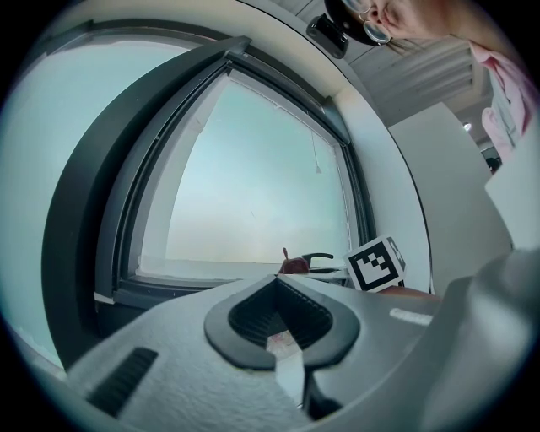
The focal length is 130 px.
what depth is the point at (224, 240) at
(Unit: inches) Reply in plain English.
From the viewpoint of this photo, the point at (224, 240) is 10.4 in away.
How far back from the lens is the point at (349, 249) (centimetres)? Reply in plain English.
The distance between the lens and the point at (349, 249) is 57.3 cm.
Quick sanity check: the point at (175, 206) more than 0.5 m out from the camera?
No.
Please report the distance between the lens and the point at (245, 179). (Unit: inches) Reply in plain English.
In camera coordinates, the point at (245, 179) has a depth of 12.9 in.
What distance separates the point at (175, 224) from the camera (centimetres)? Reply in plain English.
From the lens, the point at (175, 224) is about 21.5 cm away.
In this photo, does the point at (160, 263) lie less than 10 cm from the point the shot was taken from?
No.
